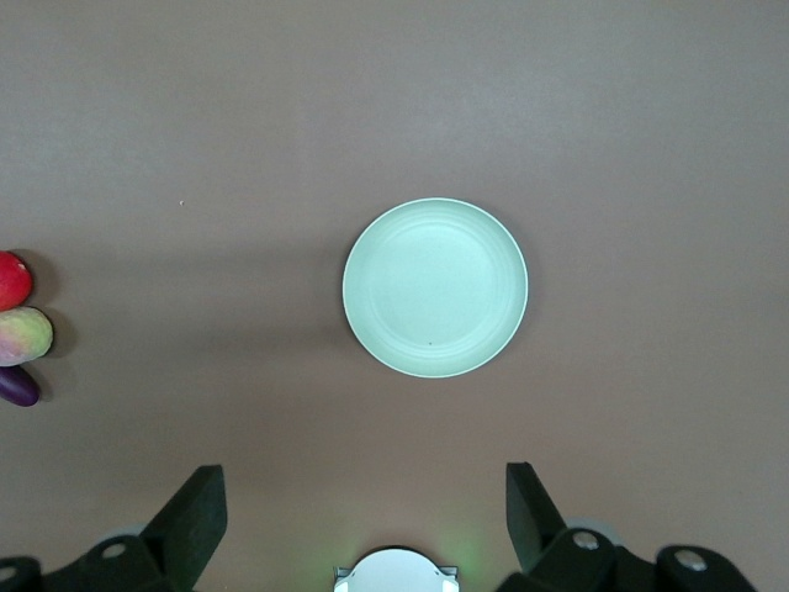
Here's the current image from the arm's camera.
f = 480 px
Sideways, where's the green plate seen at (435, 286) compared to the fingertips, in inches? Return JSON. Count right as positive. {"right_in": 2.5}
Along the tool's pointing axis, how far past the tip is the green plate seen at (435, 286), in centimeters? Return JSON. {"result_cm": 44.0}
